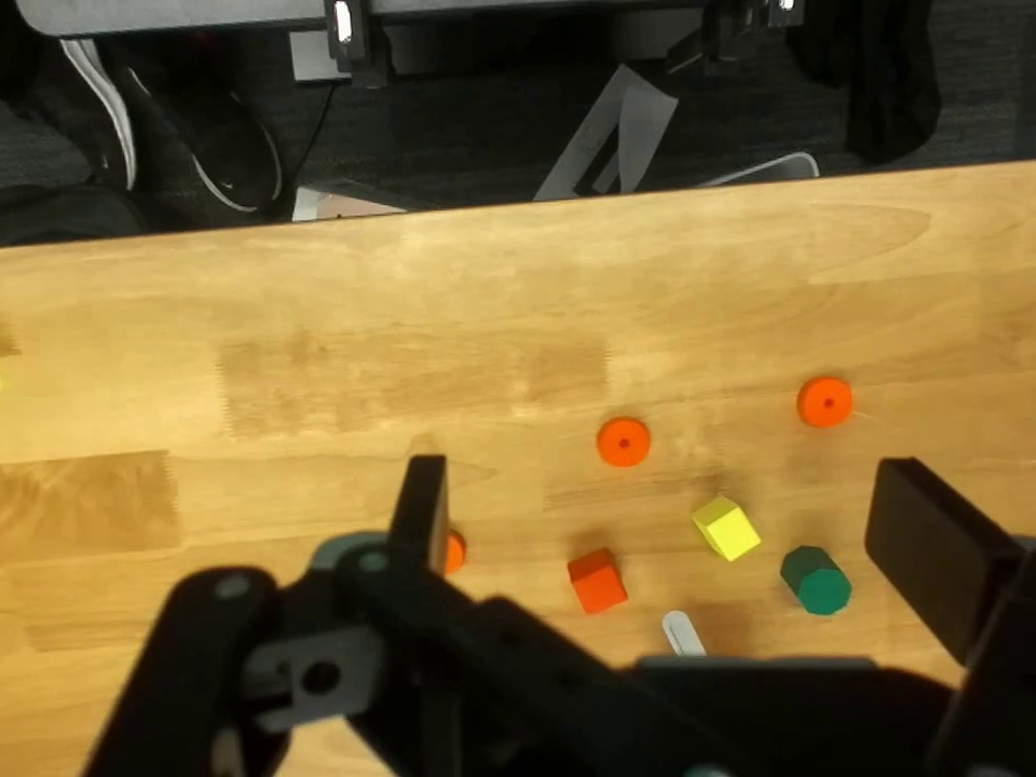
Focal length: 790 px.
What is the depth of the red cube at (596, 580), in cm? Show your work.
Physical size ~ 4.2 cm
Opposite edges: (587, 554), (607, 610)
Apparent size = sqrt((607 - 587)**2 + (610 - 554)**2) = 59 px
Distance from the camera = focal length * physical size / apparent size = 790 * 4.2 / 59 = 56.2 cm
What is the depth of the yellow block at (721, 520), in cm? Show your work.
Physical size ~ 4.4 cm
Opposite edges: (708, 501), (743, 553)
Apparent size = sqrt((743 - 708)**2 + (553 - 501)**2) = 63 px
Distance from the camera = focal length * physical size / apparent size = 790 * 4.4 / 63 = 55.2 cm
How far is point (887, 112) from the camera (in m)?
1.21
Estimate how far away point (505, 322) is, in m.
0.55
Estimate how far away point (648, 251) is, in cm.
53.7
